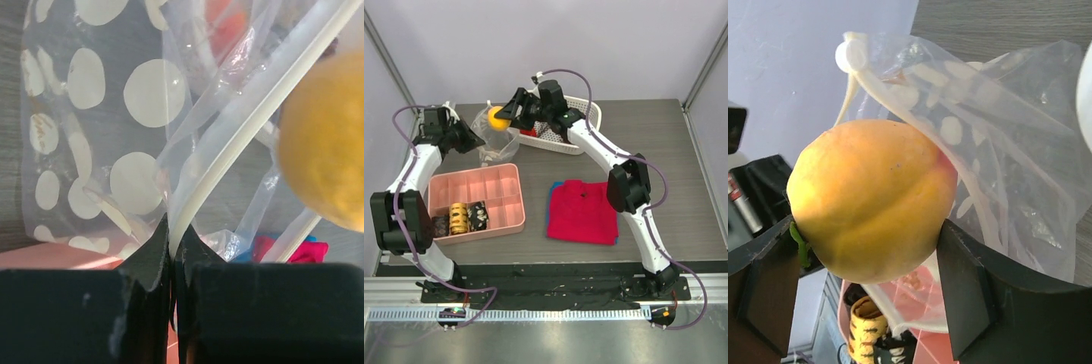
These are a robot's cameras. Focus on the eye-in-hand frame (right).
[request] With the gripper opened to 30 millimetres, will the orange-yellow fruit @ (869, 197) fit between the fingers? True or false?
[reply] false
